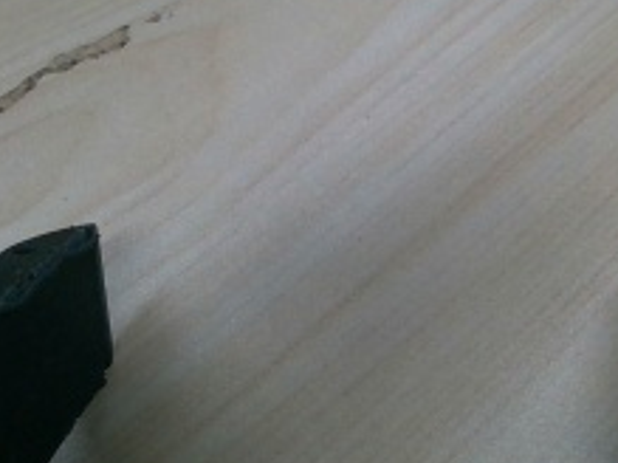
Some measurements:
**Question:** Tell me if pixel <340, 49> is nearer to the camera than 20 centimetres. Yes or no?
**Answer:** yes

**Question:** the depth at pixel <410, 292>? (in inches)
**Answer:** 4.2 inches

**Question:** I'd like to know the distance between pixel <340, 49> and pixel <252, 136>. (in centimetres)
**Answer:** 2.8 centimetres

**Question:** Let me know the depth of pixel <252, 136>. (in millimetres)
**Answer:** 122 millimetres

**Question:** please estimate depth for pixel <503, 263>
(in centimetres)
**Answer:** 10.8 centimetres

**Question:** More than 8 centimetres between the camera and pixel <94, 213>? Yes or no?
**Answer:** yes

